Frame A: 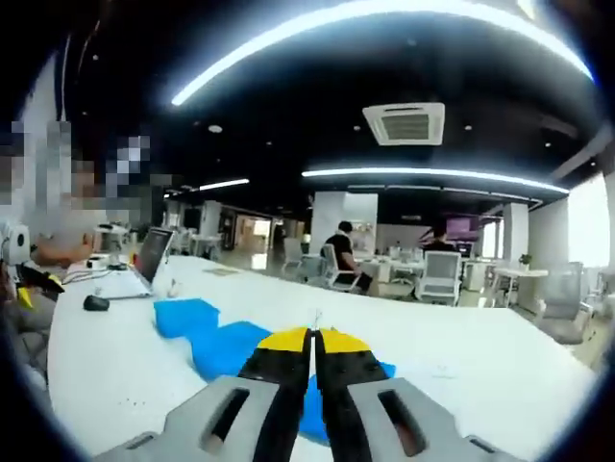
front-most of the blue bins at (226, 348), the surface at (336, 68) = the blue bins at (226, 348)
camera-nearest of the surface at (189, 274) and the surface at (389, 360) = the surface at (389, 360)
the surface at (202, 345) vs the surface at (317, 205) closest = the surface at (202, 345)
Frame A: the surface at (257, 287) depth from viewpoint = 96.1 cm
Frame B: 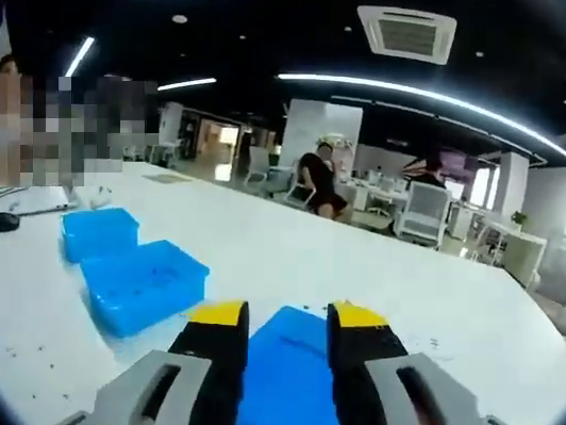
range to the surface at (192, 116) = 408.8 cm
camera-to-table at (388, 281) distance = 48.8 cm
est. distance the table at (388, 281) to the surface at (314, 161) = 244.8 cm
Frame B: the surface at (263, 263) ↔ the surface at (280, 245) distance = 12.3 cm
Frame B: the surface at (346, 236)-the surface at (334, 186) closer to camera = the surface at (346, 236)
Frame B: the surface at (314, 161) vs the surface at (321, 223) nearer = the surface at (321, 223)
